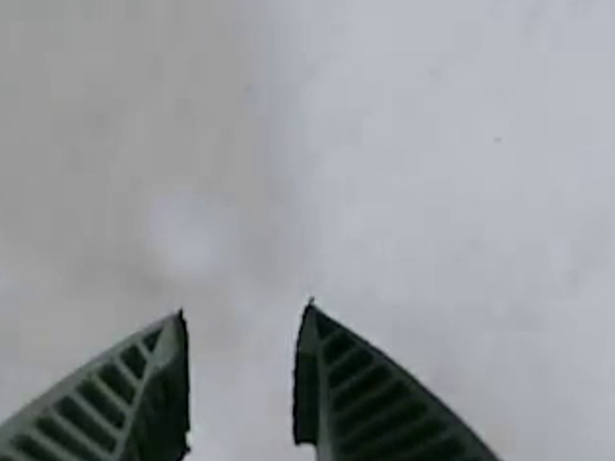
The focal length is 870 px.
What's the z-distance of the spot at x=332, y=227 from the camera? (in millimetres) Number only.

138

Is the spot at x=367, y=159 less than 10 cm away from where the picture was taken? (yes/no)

no

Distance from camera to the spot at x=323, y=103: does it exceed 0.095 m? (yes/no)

yes

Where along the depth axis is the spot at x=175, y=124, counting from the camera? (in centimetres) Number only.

12.9

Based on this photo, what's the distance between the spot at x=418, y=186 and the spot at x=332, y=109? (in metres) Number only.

0.018

